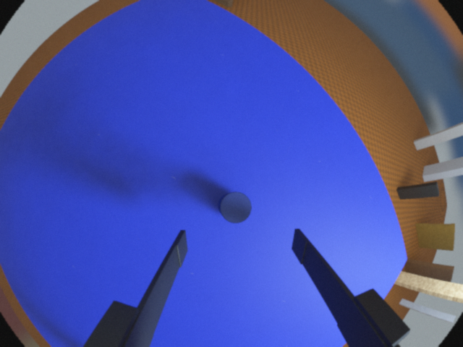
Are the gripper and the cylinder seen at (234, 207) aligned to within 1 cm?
no

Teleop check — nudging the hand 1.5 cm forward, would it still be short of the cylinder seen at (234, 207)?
yes

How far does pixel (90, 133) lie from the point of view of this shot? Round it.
I'd say 19 cm.

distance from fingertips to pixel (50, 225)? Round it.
approx 32 cm

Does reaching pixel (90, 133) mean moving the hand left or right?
Should be left.

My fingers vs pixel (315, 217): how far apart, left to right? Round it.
11 cm to the right, more or less.

